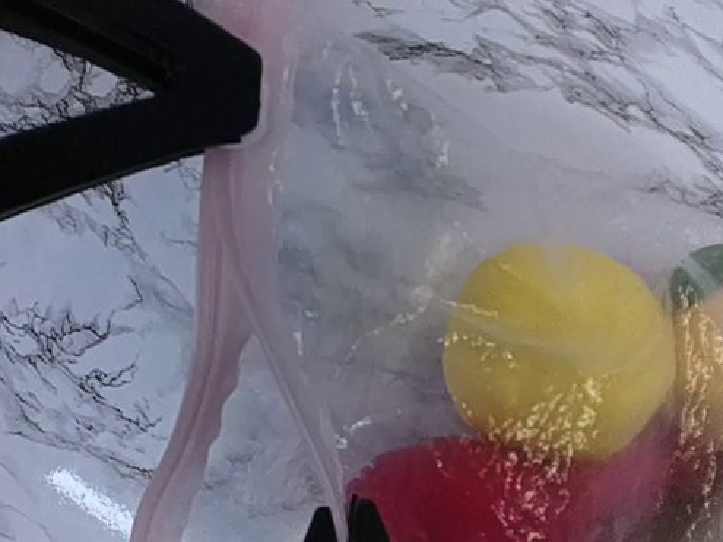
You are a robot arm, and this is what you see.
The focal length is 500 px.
Query: What depth would a depth sensor at the camera report for the spot at pixel (288, 392)?
Result: 9.5 inches
Query: From this vantage point, how far off is the pink zip strip at (222, 346)?
Result: 9.7 inches
Query: Distance between the spot at pixel (288, 392) and the pink zip strip at (222, 346) please
Result: 1.6 inches
Query: What's the distance to the spot at pixel (92, 200) from the camera position?
Result: 10.5 inches
Query: Depth estimate for the spot at pixel (639, 62), please.
Result: 11.9 inches
Query: What depth does the camera see the spot at pixel (282, 81) at?
Result: 10.9 inches
Query: Depth comparison between the spot at pixel (354, 16) and the spot at pixel (186, 228): which is farther?
Result: the spot at pixel (354, 16)
Query: Please report the distance between the lens and the spot at pixel (209, 344).
Result: 9.7 inches
